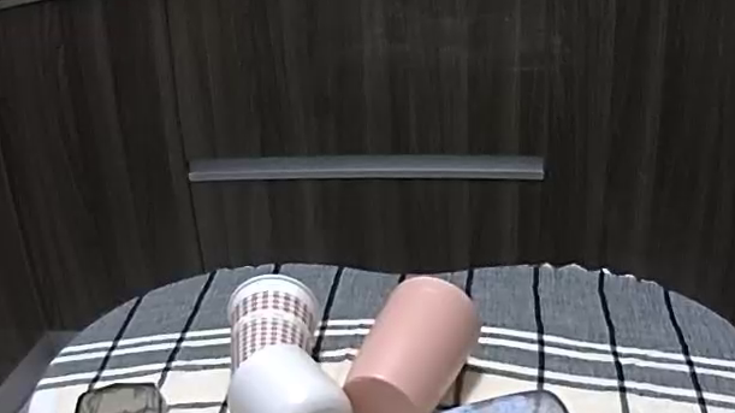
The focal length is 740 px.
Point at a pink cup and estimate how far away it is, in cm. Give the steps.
Pixel: (425, 334)
Edges: (368, 336), (452, 382)
Span in the image = sqrt((452 - 368)^2 + (382 - 336)^2) = 96 px
Physical span ≈ 6.6 cm
Depth = focal length * physical span / span in the image = 740 * 6.6 / 96 = 50.9 cm
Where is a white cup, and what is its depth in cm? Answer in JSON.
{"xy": [284, 400], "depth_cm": 45.5}
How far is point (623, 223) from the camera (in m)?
1.197
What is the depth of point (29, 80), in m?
1.115
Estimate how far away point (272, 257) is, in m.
1.269
